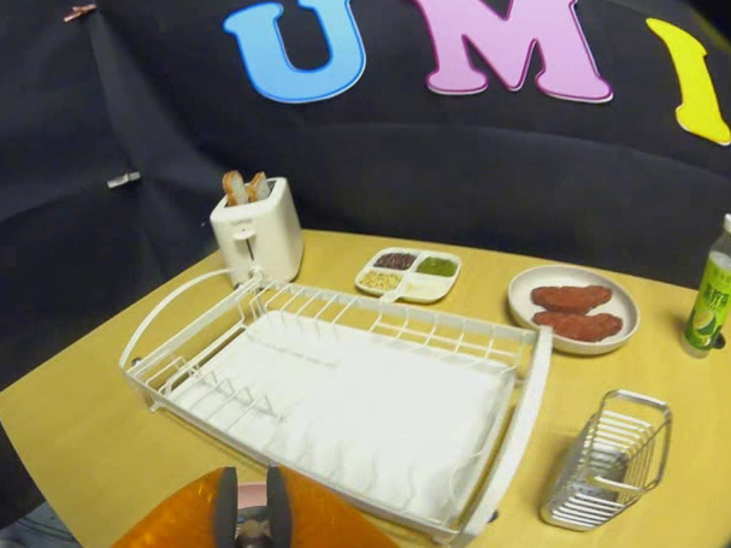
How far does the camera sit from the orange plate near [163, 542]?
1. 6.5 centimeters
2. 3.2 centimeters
1. 6.5 centimeters
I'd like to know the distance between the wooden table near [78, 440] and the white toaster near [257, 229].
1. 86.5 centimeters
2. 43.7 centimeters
2. 43.7 centimeters
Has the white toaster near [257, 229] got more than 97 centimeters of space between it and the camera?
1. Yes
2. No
2. No
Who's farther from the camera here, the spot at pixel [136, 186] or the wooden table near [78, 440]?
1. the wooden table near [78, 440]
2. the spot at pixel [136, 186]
2. the spot at pixel [136, 186]
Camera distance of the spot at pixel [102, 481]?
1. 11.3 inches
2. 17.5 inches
1. 11.3 inches
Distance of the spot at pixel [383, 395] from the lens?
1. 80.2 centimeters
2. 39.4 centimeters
2. 39.4 centimeters
